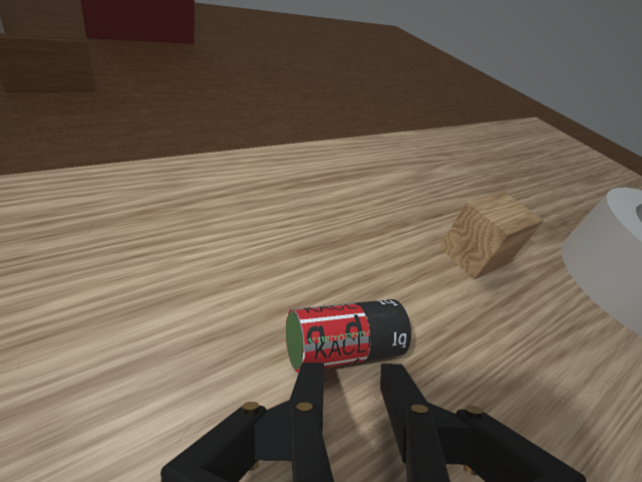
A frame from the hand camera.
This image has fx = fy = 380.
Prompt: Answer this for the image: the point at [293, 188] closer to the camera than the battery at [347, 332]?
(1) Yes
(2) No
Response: 2

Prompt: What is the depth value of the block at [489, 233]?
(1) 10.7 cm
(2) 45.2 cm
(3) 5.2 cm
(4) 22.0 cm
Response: 4

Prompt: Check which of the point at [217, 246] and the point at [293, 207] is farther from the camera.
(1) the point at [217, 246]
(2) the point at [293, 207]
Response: 2

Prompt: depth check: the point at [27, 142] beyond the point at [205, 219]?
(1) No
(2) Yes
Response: 2

